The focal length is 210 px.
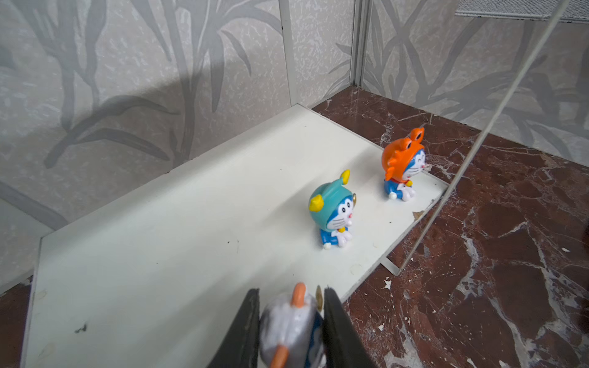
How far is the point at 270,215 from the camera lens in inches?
6.66

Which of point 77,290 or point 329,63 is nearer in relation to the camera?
point 77,290

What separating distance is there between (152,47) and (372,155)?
39.1 cm

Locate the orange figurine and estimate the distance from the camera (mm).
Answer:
(403, 165), 140 mm

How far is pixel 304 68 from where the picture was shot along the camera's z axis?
1.860 ft

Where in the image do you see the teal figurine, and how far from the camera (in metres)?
(333,210), 0.120 metres

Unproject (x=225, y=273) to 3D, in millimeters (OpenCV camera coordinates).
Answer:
(-47, 57, 143)

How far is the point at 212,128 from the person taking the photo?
475mm

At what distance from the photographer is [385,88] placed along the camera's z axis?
2.128 feet

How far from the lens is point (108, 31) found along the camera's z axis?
304 mm

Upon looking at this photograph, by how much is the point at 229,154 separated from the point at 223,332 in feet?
0.514

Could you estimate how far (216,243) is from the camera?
159 mm

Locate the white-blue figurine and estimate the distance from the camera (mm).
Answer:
(292, 332), 80 mm

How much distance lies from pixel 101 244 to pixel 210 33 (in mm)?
381

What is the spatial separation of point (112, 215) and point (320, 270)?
0.192 meters

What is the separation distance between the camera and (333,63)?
2.040ft

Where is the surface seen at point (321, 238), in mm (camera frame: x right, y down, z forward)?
(19, 37, 152)

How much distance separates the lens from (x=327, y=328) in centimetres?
8.1

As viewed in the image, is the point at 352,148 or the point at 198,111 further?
the point at 198,111

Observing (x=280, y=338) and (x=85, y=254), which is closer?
(x=280, y=338)
